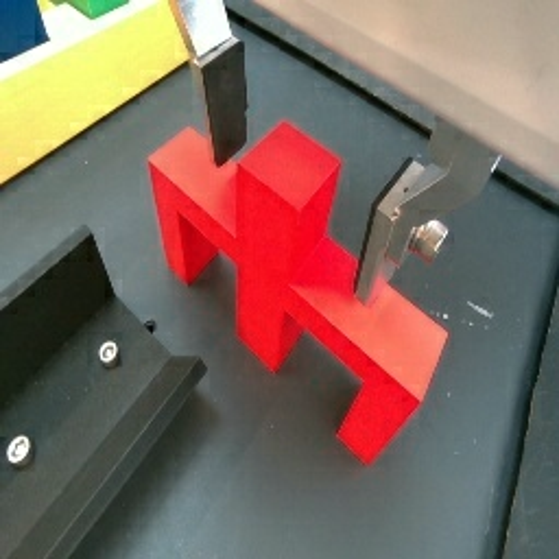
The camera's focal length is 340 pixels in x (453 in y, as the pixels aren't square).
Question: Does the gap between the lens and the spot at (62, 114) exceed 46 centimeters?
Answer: no

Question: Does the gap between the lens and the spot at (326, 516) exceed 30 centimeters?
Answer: no

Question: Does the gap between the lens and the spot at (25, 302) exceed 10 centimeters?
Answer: yes

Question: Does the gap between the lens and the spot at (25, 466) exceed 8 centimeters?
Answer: yes

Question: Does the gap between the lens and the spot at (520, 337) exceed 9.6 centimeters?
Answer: yes

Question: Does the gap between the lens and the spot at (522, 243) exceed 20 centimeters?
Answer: yes

